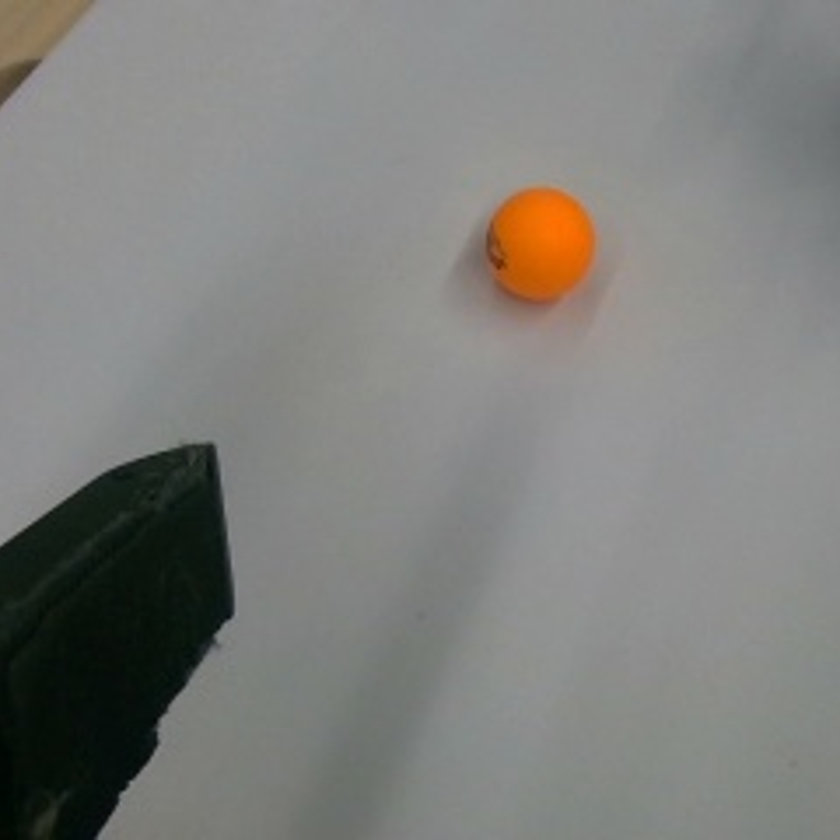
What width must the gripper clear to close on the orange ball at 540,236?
I'd put it at 1.5 in.
